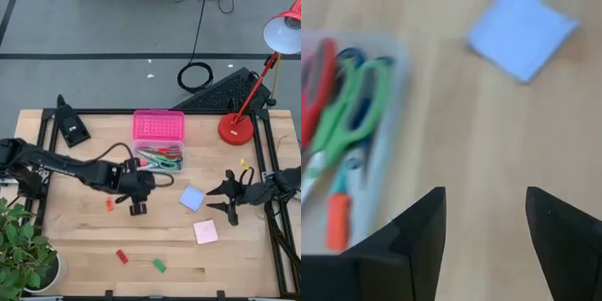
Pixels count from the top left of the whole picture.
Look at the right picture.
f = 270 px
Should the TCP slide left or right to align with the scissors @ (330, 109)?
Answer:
Left
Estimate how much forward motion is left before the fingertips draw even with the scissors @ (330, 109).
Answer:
0.143 metres
